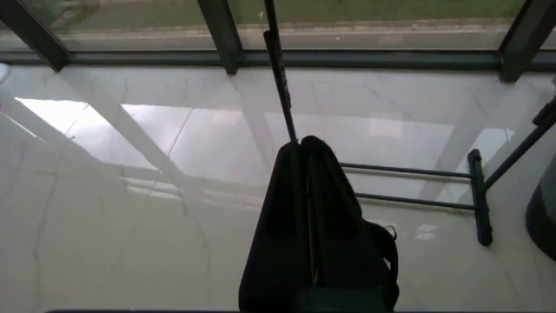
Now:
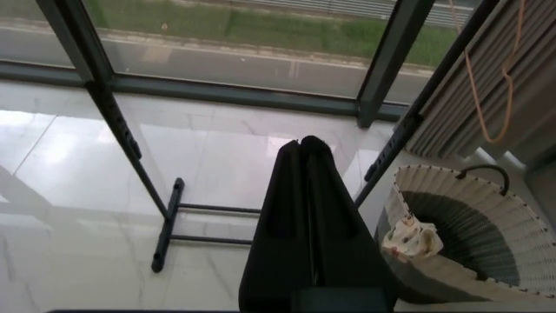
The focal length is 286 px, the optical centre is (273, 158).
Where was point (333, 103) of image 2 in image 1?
[467, 57]
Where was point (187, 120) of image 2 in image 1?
[308, 87]
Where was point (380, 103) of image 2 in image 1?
[534, 52]
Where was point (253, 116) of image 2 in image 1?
[374, 79]
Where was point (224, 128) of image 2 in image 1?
[345, 92]
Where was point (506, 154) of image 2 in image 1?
out of view
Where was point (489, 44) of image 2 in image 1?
out of view
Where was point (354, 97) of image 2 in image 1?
[496, 48]
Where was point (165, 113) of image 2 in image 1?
[288, 82]
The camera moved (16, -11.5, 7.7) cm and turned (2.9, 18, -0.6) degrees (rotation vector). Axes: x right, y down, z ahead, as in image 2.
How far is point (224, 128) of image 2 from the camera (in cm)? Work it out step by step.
Same point in image 1: (345, 92)
Lens distortion: small
With the camera's turn undone = (345, 92) rotated by (-2.9, -18, 0.6) degrees = (254, 109)
Parallax in x = 254 − 224 = 30 px
Pixels from centre = 254 − 273 = -19 px
Depth = (focal length × move right − pixels from centre × move ahead) / parallax = (286 × 16 − (-19) × 7.7) / 30 = (4576 − (-146.3)) / 30 = 4722.3 / 30 = 157.4 cm
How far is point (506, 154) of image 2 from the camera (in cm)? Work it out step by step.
Same point in image 1: out of view, so can't triangulate
Estimated depth ≈ 161.8 cm
